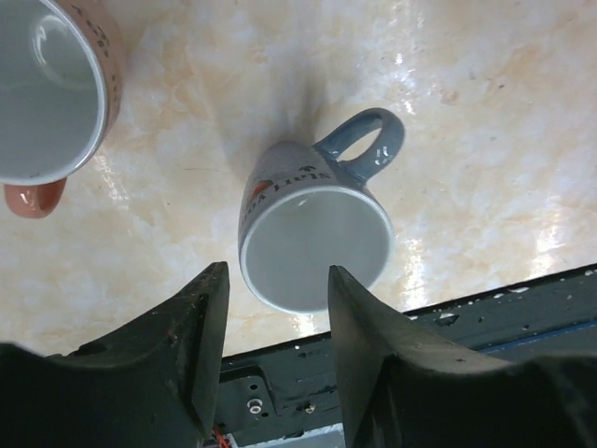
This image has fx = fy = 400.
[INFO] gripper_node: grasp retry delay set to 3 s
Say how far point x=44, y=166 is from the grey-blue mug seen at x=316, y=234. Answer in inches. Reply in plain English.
It's about 5.4 in.
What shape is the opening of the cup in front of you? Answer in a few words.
Round, like a circle
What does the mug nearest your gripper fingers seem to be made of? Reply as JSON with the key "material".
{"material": "ceramic"}
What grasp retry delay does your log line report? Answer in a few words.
3 s
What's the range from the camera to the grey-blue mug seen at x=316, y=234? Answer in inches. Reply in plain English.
The camera is 9.0 in from the grey-blue mug seen at x=316, y=234.
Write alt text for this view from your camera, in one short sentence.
Looking down past two dark gripper fingers at a mug with a blue-grey handle, with another mug partly visible at the upper left.
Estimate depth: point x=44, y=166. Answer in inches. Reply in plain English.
It's about 5.6 in away.
